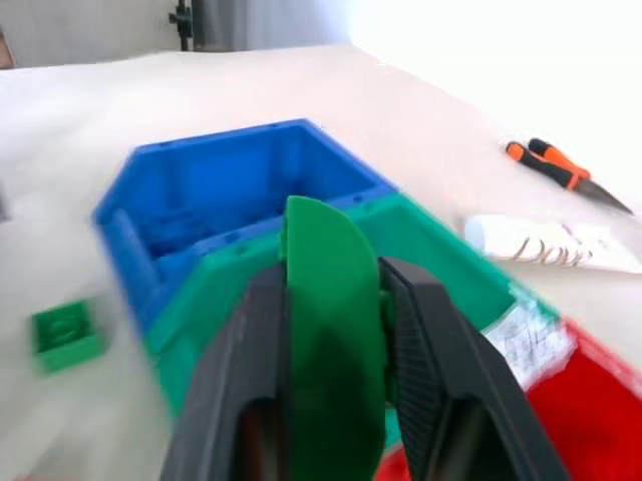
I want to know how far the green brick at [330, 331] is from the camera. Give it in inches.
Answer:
approx. 3.2 inches
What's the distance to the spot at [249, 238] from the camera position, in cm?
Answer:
approx. 21.0 centimeters
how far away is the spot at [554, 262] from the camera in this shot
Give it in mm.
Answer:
approx. 365 millimeters
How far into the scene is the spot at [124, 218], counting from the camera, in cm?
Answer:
approx. 25.9 centimeters
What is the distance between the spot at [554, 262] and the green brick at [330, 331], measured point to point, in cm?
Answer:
approx. 35.8 centimeters
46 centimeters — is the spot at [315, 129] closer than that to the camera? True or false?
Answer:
true
